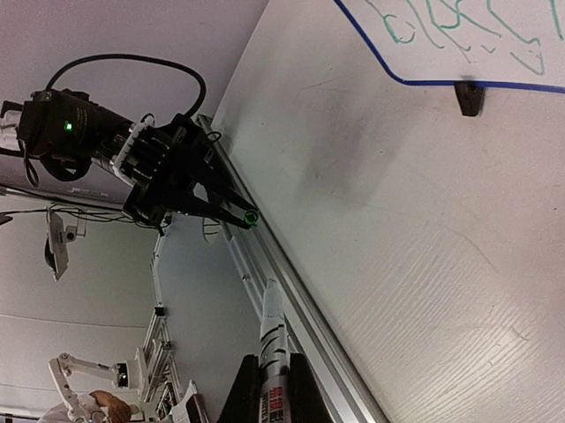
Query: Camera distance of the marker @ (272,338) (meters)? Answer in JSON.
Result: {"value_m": 0.101}
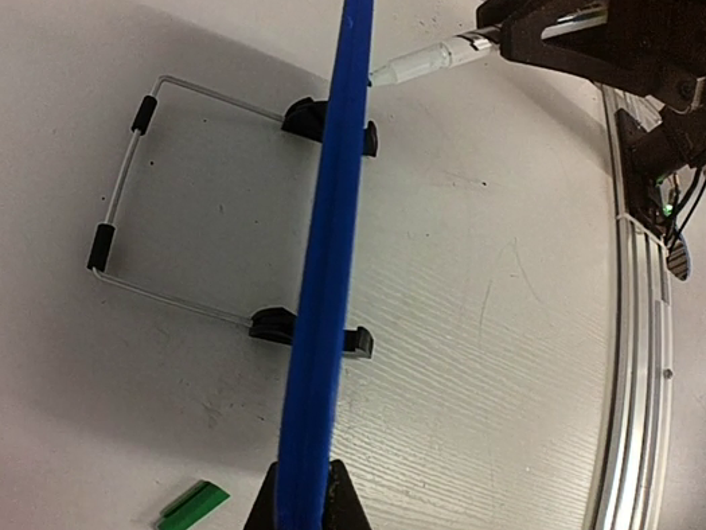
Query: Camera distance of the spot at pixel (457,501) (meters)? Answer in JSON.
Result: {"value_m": 0.278}
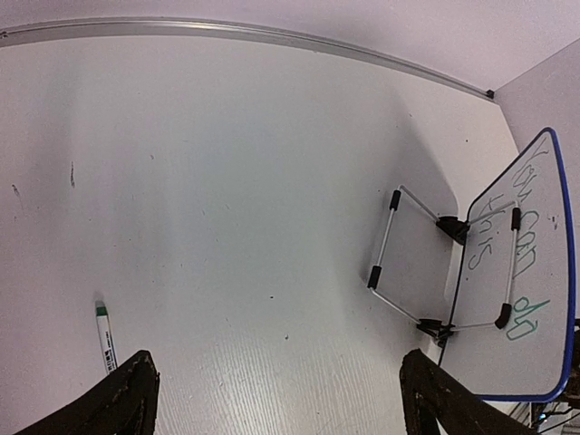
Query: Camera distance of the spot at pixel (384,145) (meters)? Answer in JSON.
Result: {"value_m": 0.423}
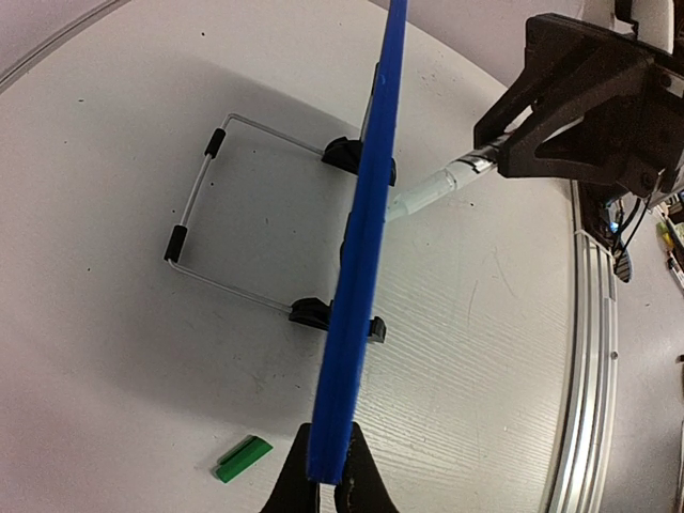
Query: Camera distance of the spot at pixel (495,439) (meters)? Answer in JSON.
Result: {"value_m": 0.284}
